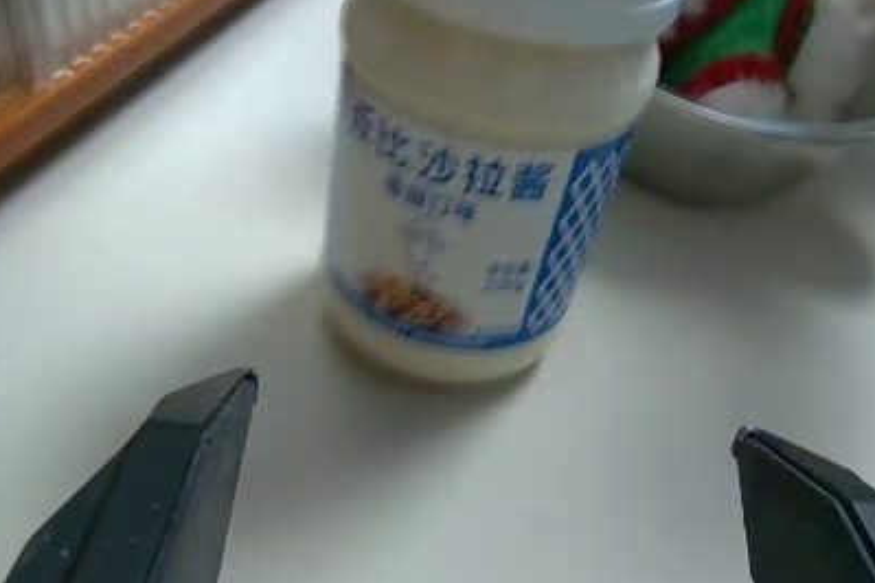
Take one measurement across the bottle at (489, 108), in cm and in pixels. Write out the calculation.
Actual span ≈ 6.1 cm
Edge pixels: (340, 81), (631, 135)
Span in the image = √((631 − 340)² + (135 − 81)²) = 296 px
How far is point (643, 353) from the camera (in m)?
0.233
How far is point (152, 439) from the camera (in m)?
0.083
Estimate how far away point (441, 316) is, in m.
0.193
